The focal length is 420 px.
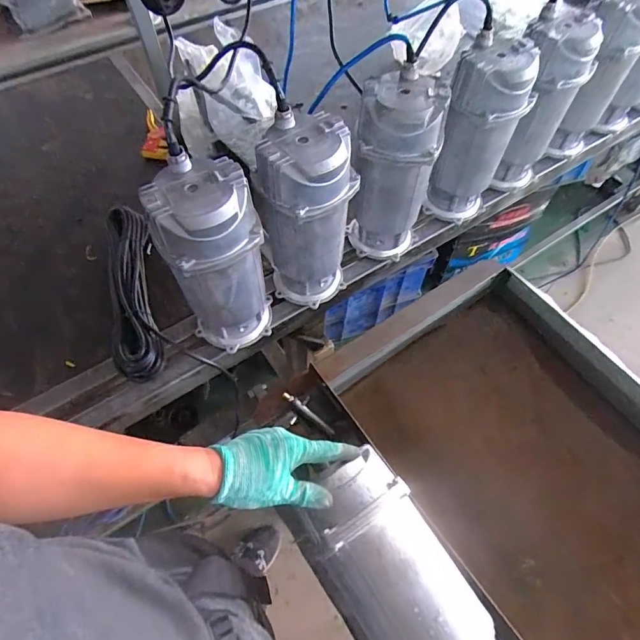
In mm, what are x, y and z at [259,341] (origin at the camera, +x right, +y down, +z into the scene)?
(-105, 37, 719)

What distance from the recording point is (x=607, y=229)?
1.891m

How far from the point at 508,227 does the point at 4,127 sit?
1.524 meters

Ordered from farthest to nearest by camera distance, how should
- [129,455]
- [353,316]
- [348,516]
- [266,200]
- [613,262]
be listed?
[613,262]
[353,316]
[266,200]
[348,516]
[129,455]

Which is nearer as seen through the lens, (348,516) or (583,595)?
(348,516)

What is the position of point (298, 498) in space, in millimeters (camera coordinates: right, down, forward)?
(-24, 196, 456)

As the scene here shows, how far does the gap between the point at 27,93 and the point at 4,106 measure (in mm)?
69

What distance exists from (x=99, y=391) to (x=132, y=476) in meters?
0.343

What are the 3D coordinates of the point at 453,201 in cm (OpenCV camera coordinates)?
(26.4, -23.5, 82.1)

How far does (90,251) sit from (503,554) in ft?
3.044

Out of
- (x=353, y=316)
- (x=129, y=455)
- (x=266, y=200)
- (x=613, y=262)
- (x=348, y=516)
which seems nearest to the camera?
(x=129, y=455)

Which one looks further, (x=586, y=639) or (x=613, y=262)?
(x=613, y=262)

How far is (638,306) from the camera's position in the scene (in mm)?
1759

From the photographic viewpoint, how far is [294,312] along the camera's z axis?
0.747 meters

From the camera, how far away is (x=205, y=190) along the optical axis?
0.484 meters

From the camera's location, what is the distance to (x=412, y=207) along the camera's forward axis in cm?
70.4

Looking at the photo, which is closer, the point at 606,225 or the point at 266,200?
the point at 266,200

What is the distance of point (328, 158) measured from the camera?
0.509 meters

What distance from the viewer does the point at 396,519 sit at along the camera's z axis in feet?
1.507

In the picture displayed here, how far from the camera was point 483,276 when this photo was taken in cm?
78.8

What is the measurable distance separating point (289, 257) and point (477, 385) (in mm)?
435

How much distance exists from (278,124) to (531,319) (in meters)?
0.569

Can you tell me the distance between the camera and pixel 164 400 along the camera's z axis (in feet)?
2.253
